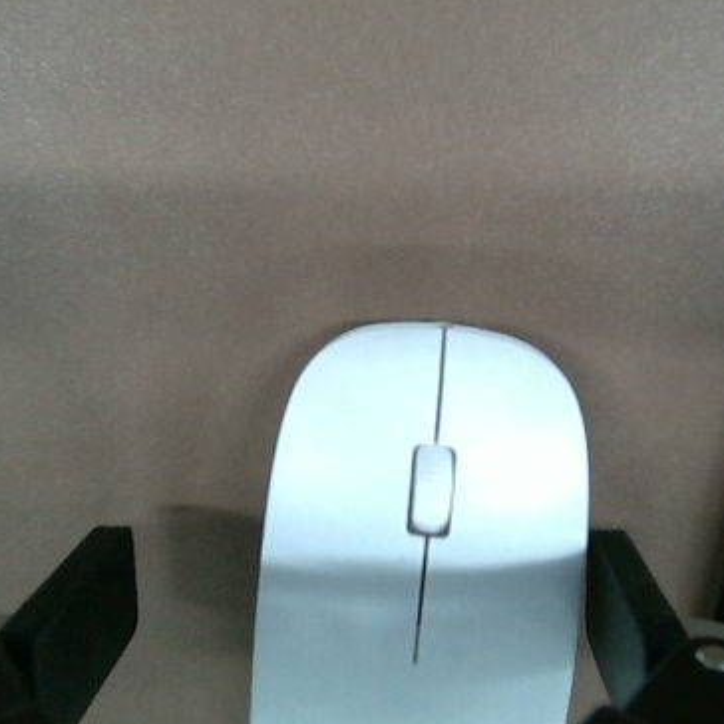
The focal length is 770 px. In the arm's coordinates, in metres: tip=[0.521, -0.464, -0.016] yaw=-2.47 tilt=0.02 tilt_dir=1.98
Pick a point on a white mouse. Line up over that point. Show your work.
White mouse: at (424, 538)
Where the gripper would land: (361, 578)
Error right in the image ≈ 0.014 m
Error up in the image ≈ 0.024 m
Image right, in the arm's axes = (cos(yaw), sin(yaw)) = (cos(-2.47), sin(-2.47)) = (-0.783, -0.622)
Image up, in the arm's axes = (-sin(yaw), cos(yaw)) = (0.622, -0.783)
Move = error right × image right + error up × image up = 0.014 × (-0.783, -0.622) + 0.024 × (0.622, -0.783) = (0.004, -0.028) m
Goal = tip + move = (0.521, -0.464) + (0.004, -0.028) = (0.525, -0.492) m
Distance to move = √(0.004² + (-0.028)²) = 0.028 m
Lined up before moving (within 0.02 m)? 0.028 ≥ 0.02, so no
